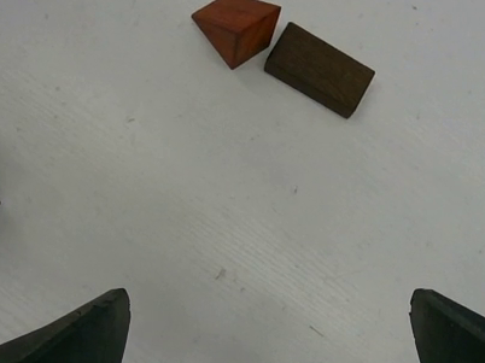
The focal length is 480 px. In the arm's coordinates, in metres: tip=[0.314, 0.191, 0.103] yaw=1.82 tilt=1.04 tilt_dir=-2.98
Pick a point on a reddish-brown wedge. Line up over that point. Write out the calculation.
Reddish-brown wedge: at (235, 28)
Where the gripper would land: (243, 295)
Gap right in the image ≈ -0.009 m
Gap up in the image ≈ 0.136 m
Image right, in the arm's axes = (cos(yaw), sin(yaw)) = (cos(1.82), sin(1.82)) = (-0.247, 0.969)
Image up, in the arm's axes = (-sin(yaw), cos(yaw)) = (-0.969, -0.247)
Move = gap right * image right + gap up * image up = -0.009 * (-0.247, 0.969) + 0.136 * (-0.969, -0.247) = (-0.130, -0.042) m
Target = tip + move = (0.314, 0.191) + (-0.130, -0.042) = (0.184, 0.149) m
Distance to move = sqrt((-0.130)^2 + (-0.042)^2) = 0.137 m
Lined up already (within 0.02 m)? 0.137 >= 0.02, so no
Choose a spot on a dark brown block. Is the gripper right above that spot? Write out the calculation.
Dark brown block: at (321, 68)
Where the gripper would land: (243, 295)
Gap right in the image ≈ 0.043 m
Gap up in the image ≈ 0.131 m
Image right, in the arm's axes = (cos(yaw), sin(yaw)) = (cos(1.82), sin(1.82)) = (-0.247, 0.969)
Image up, in the arm's axes = (-sin(yaw), cos(yaw)) = (-0.969, -0.247)
Move = gap right * image right + gap up * image up = 0.043 * (-0.247, 0.969) + 0.131 * (-0.969, -0.247) = (-0.138, 0.009) m
Target = tip + move = (0.314, 0.191) + (-0.138, 0.009) = (0.176, 0.200) m
Distance to move = sqrt((-0.138)^2 + 0.009^2) = 0.138 m
Lined up (within 0.02 m)? 0.138 >= 0.02, so no
